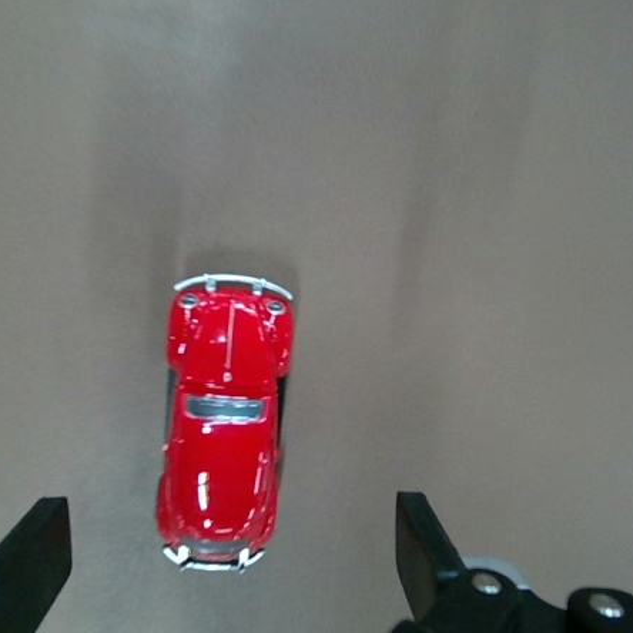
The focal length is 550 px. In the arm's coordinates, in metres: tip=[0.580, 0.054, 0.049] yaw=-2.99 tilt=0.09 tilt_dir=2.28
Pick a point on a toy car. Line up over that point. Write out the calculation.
Toy car: pixel (224, 426)
Spot straight below the gripper: (237, 471)
Error right in the picture ~ -0.004 m
Error up in the picture ~ 0.016 m
Picture right, in the arm's axes = (cos(yaw), sin(yaw)) = (cos(-2.99), sin(-2.99)) = (-0.989, -0.151)
Picture up, in the arm's axes = (-sin(yaw), cos(yaw)) = (0.151, -0.989)
Move = error right * picture right + error up * picture up = -0.004 * (-0.989, -0.151) + 0.016 * (0.151, -0.989) = (0.006, -0.015) m
Target = tip + move = (0.580, 0.054) + (0.006, -0.015) = (0.586, 0.039) m
Length of the move = sqrt(0.006**2 + (-0.015)**2) = 0.016 m
Lined up already (within 0.02 m)? 0.016 < 0.02, so yes
